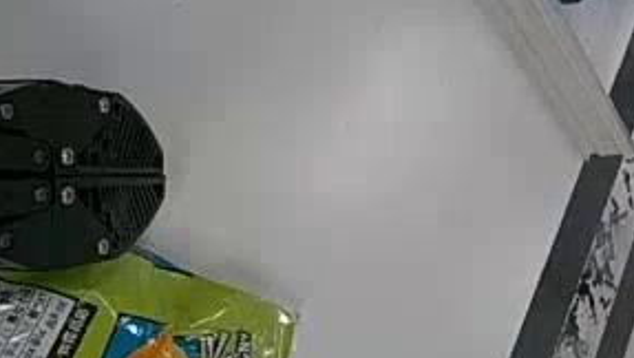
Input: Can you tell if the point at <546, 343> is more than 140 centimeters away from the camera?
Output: yes
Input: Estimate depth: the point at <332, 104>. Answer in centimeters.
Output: 28 centimeters
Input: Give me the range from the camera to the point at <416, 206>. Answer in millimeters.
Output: 326 millimeters
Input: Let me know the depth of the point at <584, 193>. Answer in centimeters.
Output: 208 centimeters
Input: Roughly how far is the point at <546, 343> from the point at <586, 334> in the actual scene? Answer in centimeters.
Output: 35 centimeters
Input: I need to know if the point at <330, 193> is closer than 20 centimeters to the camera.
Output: no
